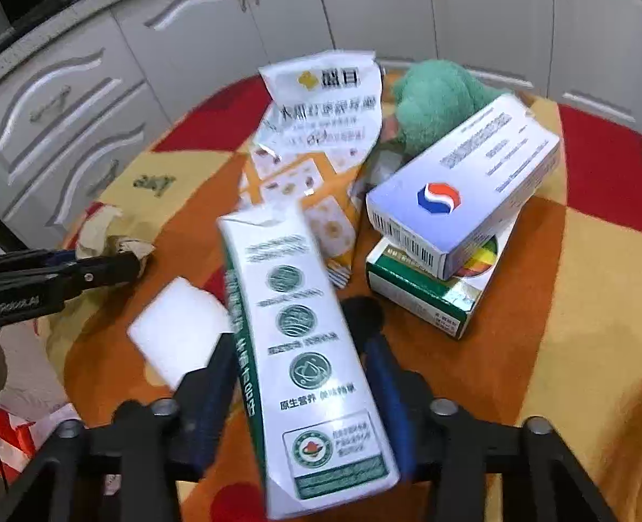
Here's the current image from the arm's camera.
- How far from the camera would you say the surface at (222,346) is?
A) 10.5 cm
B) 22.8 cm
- A
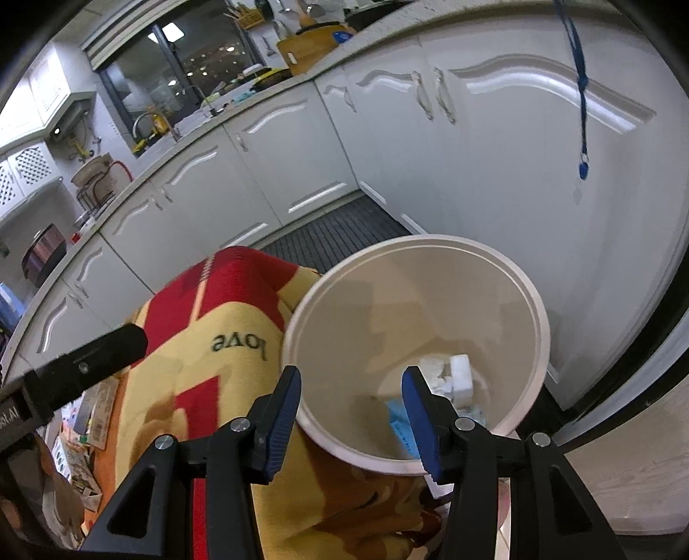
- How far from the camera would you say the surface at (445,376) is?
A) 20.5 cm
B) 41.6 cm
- B
